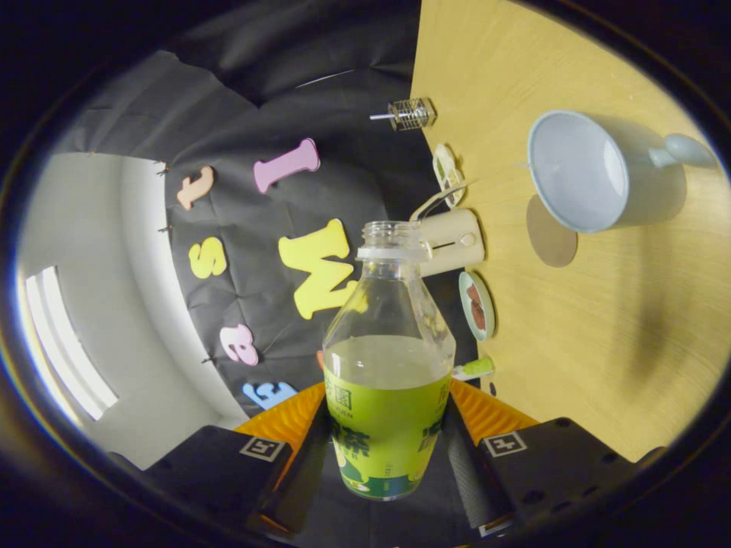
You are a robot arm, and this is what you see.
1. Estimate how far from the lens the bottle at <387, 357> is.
8.6 cm
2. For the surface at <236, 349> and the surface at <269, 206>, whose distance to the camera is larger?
the surface at <236, 349>
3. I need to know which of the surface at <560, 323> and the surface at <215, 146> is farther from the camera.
the surface at <215, 146>
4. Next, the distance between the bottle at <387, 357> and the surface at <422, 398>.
2.6 cm
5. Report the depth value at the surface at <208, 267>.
96.2 cm
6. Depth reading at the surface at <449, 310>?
78.0 cm
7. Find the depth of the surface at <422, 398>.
8.3 cm
